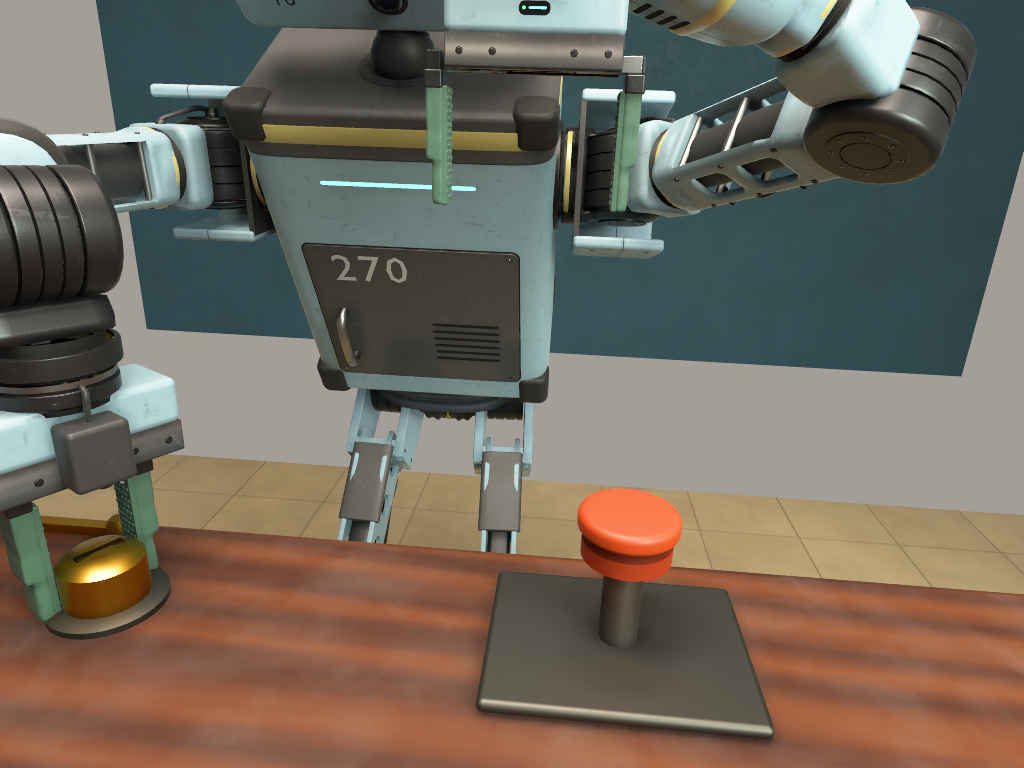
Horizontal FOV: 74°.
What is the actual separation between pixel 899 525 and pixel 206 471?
2.32 meters

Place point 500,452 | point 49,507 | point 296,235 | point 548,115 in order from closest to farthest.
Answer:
point 548,115
point 296,235
point 500,452
point 49,507

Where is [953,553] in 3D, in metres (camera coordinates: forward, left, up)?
(2.033, -1.327, -0.510)

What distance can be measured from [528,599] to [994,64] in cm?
389.0

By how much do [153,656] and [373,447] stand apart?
714 millimetres

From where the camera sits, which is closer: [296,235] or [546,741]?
[546,741]

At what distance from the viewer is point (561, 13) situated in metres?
0.41

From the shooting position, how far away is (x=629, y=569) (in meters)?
0.35

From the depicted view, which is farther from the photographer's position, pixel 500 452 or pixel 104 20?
pixel 104 20

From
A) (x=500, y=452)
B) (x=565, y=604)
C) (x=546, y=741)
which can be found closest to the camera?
(x=546, y=741)

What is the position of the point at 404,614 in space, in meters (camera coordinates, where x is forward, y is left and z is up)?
(0.415, 0.066, -0.141)

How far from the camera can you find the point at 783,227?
3.48m

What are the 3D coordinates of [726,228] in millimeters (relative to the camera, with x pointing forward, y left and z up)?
(3506, -1112, 806)

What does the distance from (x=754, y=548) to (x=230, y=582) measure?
1861mm

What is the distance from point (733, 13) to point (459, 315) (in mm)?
528

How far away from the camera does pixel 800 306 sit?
3.61m

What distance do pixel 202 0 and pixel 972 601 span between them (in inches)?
157.67

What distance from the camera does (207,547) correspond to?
474mm

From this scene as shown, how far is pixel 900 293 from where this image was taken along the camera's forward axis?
11.614ft

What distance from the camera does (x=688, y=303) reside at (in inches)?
143.84

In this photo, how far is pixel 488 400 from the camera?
1.07 metres

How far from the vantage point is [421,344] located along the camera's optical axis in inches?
36.57
